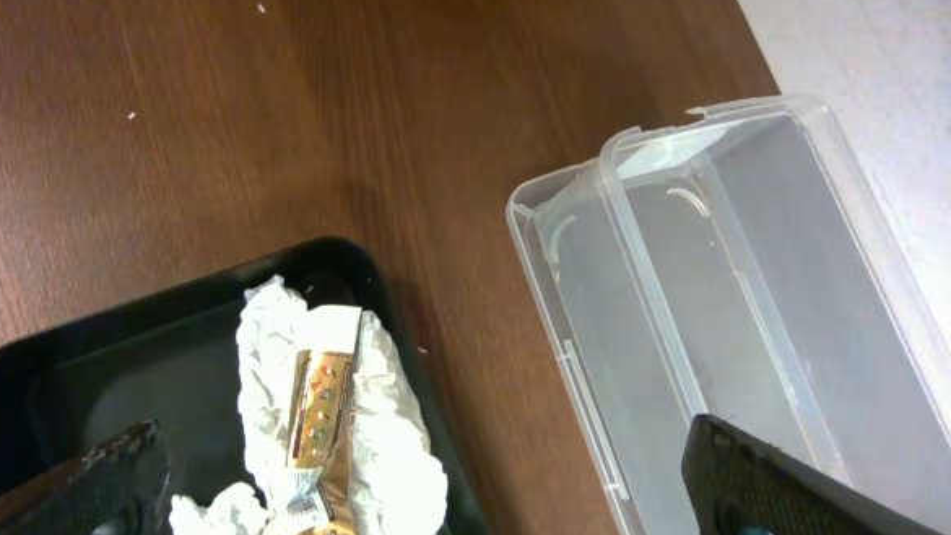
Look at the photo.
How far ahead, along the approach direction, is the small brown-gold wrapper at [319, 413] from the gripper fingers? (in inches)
5 in or so.
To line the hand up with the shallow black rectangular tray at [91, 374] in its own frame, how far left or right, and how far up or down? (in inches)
In the gripper's own frame, pointing the fingers straight at the shallow black rectangular tray at [91, 374] calls for a shift of 7 in left and 4 in down.
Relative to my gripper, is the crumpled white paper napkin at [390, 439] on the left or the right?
I'm going with left.
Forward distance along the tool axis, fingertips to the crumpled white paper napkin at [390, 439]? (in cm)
13 cm from the fingertips.
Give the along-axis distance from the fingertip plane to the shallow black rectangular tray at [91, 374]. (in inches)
The shallow black rectangular tray at [91, 374] is 5 in ahead.
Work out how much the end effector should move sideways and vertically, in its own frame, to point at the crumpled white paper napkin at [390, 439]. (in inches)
To line the gripper up with the crumpled white paper napkin at [390, 439] in its own frame, it should move 1 in left and 5 in down.
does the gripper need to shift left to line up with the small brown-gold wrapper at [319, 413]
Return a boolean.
True
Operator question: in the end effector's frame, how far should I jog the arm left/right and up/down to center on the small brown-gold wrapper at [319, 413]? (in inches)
Aligning the claw with the small brown-gold wrapper at [319, 413] in the end effector's frame takes 2 in left and 4 in down.
